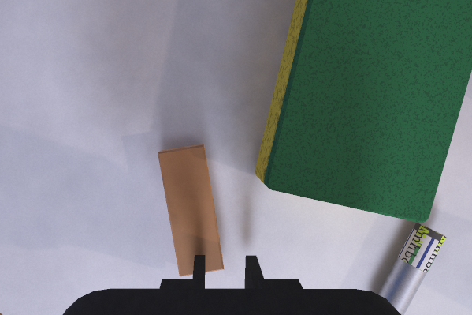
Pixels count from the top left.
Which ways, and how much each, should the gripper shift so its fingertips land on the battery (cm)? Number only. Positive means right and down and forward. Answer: 9.2, -0.1, 0.0
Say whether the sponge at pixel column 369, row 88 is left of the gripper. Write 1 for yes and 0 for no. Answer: 0
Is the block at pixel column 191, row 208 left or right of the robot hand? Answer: left
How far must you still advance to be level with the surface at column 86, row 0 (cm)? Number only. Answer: 1.9
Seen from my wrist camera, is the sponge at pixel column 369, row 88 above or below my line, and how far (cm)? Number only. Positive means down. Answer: -8.6
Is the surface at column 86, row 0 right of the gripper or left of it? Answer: left
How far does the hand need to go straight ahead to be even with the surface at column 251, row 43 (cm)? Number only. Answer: 1.8
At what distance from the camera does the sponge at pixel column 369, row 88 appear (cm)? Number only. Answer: 13.6
